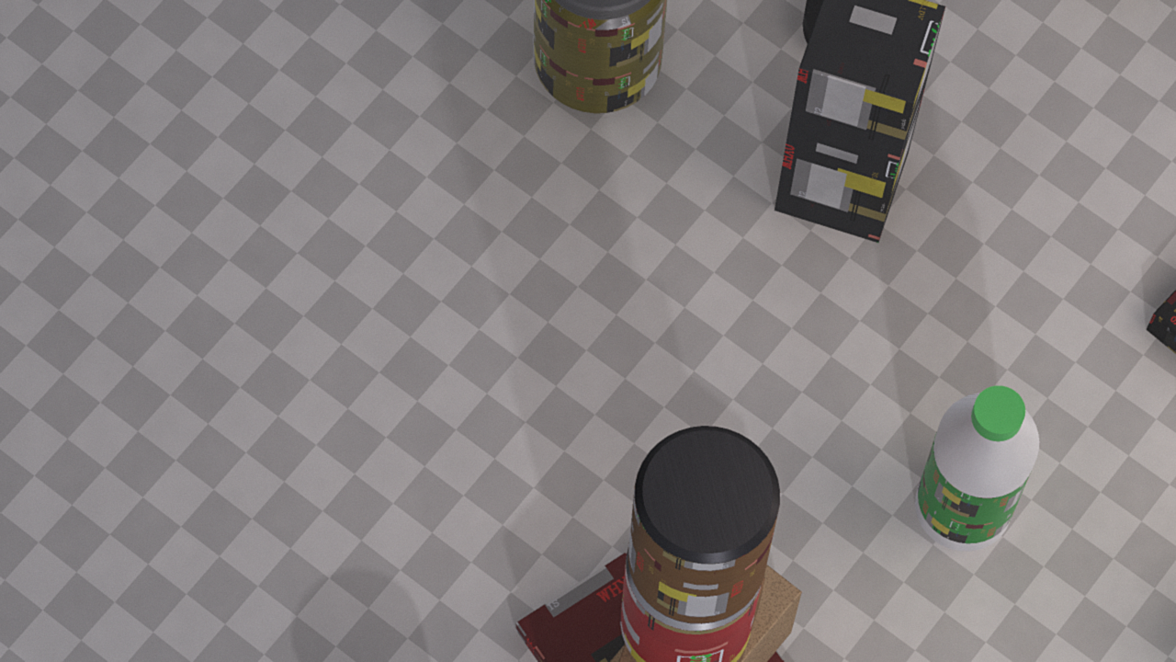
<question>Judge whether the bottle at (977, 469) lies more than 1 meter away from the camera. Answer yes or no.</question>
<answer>Yes</answer>
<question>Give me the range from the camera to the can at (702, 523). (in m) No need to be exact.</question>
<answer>1.6 meters</answer>
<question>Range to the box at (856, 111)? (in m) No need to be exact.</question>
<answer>2.0 meters</answer>
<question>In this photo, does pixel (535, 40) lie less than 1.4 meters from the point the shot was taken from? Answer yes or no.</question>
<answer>No</answer>
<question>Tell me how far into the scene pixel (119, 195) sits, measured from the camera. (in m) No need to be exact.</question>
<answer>2.1 meters</answer>
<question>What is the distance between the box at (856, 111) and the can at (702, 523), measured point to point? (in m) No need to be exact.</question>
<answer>0.4 meters</answer>
